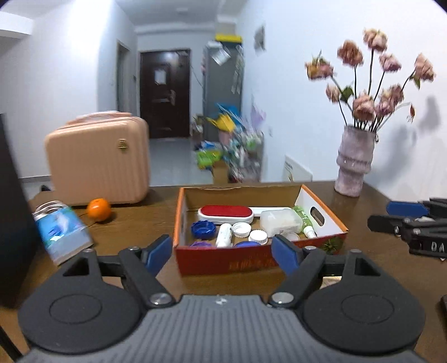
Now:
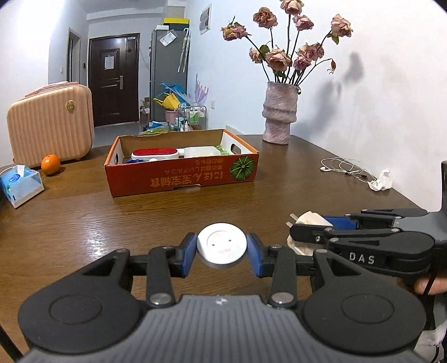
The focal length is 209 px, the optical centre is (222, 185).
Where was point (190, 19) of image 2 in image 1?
[243, 38]
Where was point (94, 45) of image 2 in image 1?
[143, 58]
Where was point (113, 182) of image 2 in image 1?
[184, 264]
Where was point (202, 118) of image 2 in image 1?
[259, 146]
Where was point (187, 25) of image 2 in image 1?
[240, 43]
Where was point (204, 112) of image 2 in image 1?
[261, 138]
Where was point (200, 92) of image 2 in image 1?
[257, 116]
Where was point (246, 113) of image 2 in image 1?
[308, 147]
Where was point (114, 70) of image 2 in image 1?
[165, 85]
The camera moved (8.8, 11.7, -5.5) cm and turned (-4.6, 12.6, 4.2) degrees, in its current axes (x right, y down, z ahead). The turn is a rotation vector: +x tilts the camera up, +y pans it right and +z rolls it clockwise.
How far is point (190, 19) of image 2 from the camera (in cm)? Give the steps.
Match in image 1: (243, 38)
Lens distortion: too large to triangulate
Estimated depth ~ 239.8 cm
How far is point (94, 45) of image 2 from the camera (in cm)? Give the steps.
Match in image 1: (143, 58)
Lens distortion: too large to triangulate
Estimated depth ~ 315.5 cm
